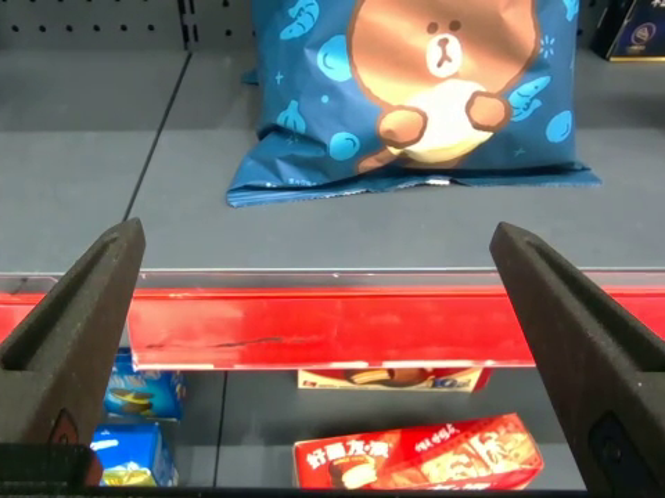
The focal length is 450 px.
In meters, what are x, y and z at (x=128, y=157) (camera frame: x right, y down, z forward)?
(-0.128, -0.058, 0.270)

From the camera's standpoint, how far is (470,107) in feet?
0.759

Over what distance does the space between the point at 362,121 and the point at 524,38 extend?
0.267ft

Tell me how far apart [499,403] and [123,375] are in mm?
481

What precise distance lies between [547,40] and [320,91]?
0.108 m

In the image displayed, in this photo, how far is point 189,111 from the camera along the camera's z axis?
31.7cm

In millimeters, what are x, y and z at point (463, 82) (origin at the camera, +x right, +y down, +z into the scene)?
(63, -81, 225)

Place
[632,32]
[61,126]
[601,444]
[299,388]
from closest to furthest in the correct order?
[601,444] → [61,126] → [632,32] → [299,388]

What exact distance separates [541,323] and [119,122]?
0.968 feet

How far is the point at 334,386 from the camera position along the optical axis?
61.4 cm

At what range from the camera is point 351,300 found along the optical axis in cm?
20.7

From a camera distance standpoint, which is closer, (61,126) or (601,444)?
(601,444)

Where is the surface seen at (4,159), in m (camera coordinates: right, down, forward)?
(-0.204, -0.056, 0.261)

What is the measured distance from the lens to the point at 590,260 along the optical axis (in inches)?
9.03

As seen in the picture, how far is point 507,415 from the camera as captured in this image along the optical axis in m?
0.498

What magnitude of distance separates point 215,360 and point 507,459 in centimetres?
37.6

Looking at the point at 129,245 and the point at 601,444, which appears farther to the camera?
the point at 129,245

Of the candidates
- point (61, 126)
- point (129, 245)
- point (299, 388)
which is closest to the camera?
point (129, 245)

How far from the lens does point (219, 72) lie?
0.368 m

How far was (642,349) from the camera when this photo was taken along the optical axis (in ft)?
0.283

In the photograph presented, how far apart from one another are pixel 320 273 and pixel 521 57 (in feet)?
0.456

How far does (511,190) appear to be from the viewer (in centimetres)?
26.8
